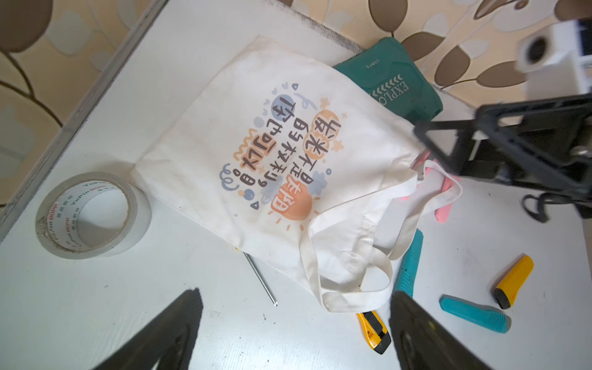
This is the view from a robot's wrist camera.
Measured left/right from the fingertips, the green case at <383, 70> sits 18 centimeters right.
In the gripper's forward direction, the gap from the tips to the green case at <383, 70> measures 40 centimeters.
